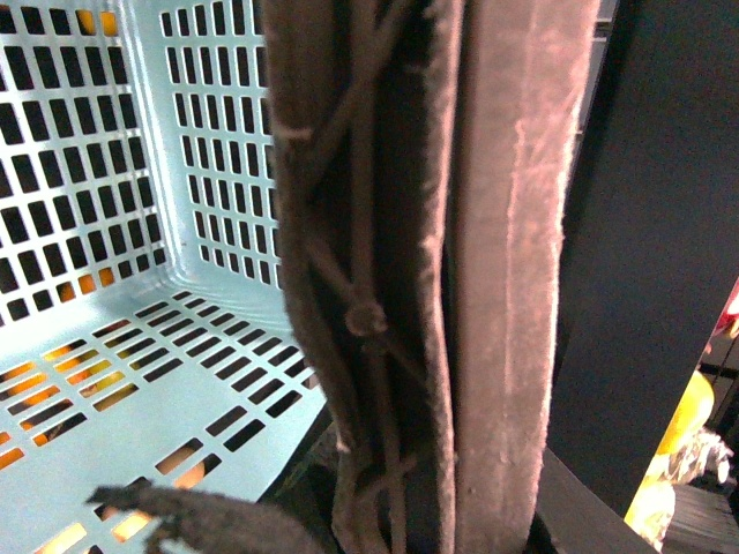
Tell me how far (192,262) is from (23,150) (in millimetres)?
128

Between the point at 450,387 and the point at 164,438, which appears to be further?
the point at 164,438

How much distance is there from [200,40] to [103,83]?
0.067 m

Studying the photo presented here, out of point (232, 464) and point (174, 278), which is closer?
point (232, 464)

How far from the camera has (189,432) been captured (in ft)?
0.813

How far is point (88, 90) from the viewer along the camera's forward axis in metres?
0.284

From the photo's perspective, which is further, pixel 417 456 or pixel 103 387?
pixel 103 387

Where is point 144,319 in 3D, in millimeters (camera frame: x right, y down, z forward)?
(-161, 26, 329)

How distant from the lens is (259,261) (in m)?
0.335

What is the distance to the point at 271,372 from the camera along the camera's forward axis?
0.284 m

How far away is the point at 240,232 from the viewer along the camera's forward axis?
0.333 metres

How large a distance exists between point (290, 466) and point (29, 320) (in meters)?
0.301

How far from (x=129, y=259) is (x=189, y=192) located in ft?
0.219

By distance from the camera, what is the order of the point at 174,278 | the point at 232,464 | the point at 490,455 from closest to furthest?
the point at 490,455 < the point at 232,464 < the point at 174,278

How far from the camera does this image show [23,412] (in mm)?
256

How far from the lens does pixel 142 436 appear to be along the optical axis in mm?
245

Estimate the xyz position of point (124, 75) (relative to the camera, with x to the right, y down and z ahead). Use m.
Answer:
(-0.158, -0.134, 0.295)

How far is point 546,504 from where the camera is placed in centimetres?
7.4

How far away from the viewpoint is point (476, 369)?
74 mm

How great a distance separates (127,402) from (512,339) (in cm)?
25.8

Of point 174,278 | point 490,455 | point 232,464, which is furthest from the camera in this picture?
point 174,278

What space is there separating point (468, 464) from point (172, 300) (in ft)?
1.042

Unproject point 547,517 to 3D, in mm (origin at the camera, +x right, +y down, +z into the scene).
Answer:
(28, 37, 71)
